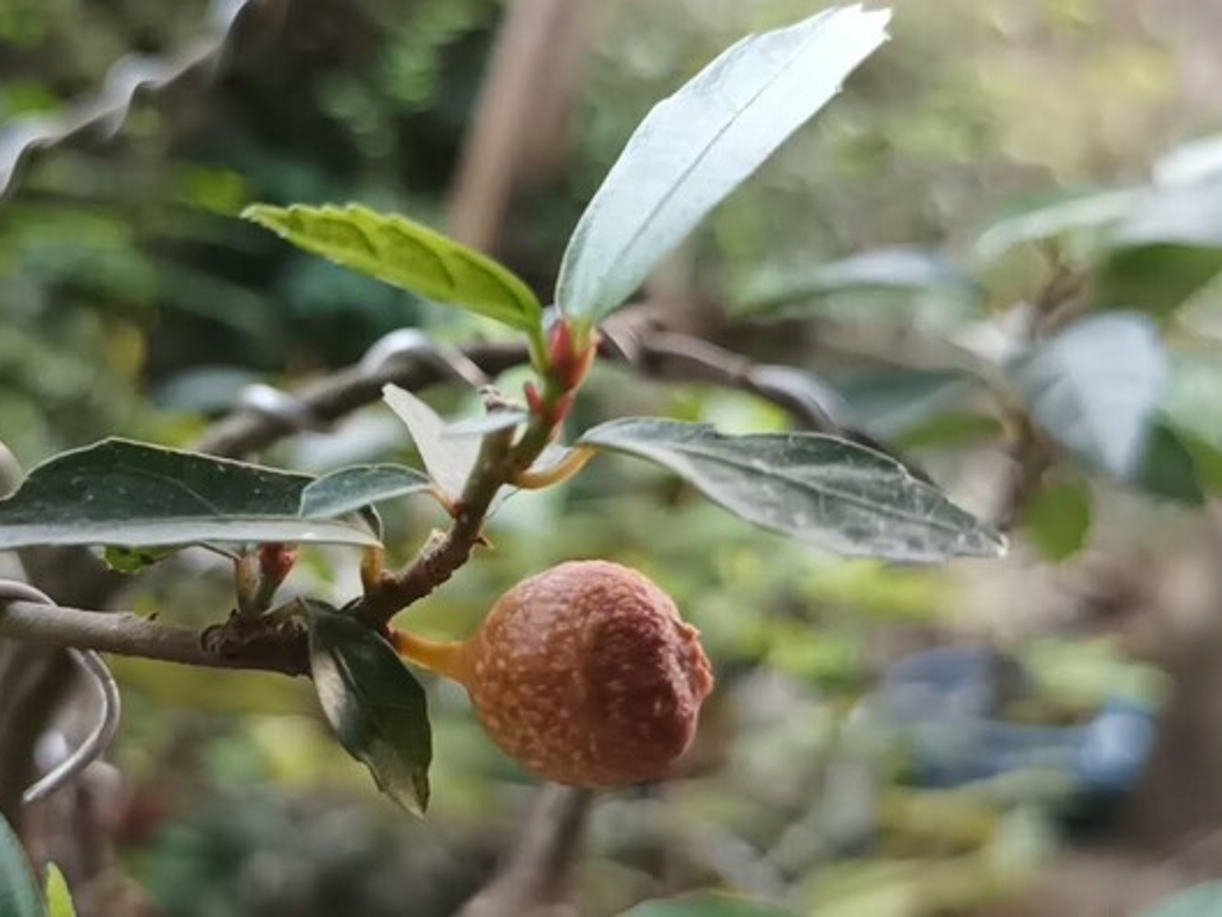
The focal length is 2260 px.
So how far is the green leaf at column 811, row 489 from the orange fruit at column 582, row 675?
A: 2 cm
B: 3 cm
A

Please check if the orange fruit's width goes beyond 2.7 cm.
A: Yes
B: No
B

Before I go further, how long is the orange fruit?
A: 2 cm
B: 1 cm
A

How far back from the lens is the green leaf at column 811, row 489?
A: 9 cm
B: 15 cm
B

